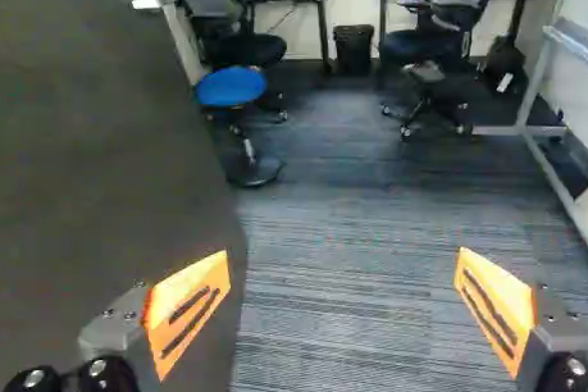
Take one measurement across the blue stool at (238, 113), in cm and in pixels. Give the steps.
True size ≈ 59.7 cm
Edge pixels: (224, 69), (262, 184)
Apparent size = √((262 - 224)² + (184 - 69)²) = 121 px
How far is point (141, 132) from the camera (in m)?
0.601
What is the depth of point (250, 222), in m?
1.467
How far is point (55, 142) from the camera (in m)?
0.400
